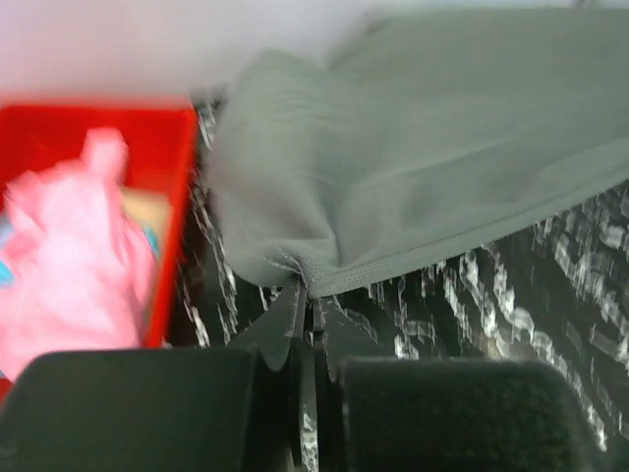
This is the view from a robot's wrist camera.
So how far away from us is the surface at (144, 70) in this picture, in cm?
approximately 59.5 centimeters
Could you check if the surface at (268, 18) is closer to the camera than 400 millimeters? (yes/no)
no
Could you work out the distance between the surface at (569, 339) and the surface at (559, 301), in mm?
approximately 53 millimeters
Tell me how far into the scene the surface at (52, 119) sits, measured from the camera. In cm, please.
approximately 57.5 centimeters
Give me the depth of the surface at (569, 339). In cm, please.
approximately 51.5 centimeters
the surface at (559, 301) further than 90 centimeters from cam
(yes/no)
no
